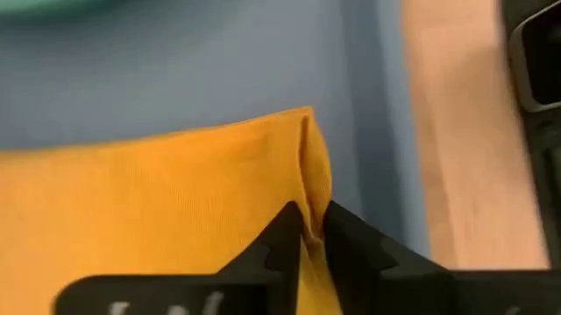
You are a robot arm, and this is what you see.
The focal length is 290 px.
What's the approach-axis offset to the yellow cloth @ (308, 166) from the fingertips?
=> 10 millimeters
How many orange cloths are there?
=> There is one orange cloth.
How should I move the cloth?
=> Keep a firm pinch on its edge and lift slowly so it doesn't snag or slip.
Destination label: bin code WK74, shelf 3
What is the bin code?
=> The bin code is WK74.
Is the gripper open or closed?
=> Closed, pinching fabric
